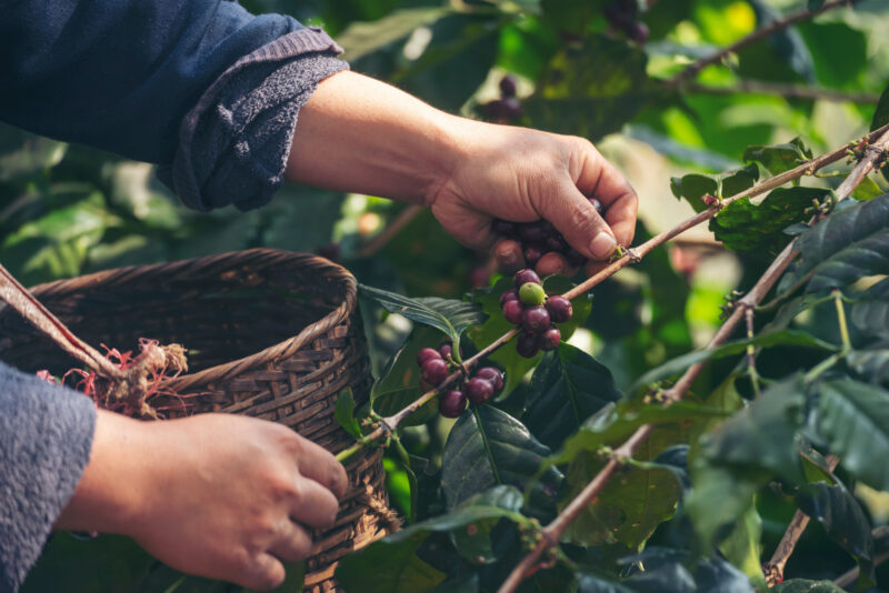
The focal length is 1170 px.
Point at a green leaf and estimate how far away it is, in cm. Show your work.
Location: (728, 352)
Edges: (628, 390), (835, 345)
Size in the image = sqrt((835 - 628)^2 + (390 - 345)^2) = 212 px
Physical size ≈ 13.0 cm
Depth = focal length * physical size / size in the image = 1170 * 13.0 / 212 = 71.7 cm
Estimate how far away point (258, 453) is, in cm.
75.5
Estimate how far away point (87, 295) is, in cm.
101.2
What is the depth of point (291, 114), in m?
0.979
